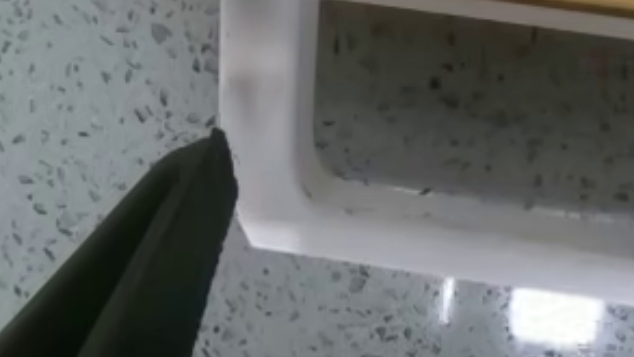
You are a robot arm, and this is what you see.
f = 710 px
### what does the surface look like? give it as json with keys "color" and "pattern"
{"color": "light grey", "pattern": "speckled with darker flecks"}

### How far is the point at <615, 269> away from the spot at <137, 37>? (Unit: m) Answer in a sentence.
Measured point to point, the point at <615, 269> and the spot at <137, 37> are 0.120 m apart.

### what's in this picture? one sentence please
a dark, pointed gripper finger is next to the corner of a white, rounded-edge frame or container on a speckled grey surface.

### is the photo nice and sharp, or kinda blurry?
it's a bit blurry and low in detail.

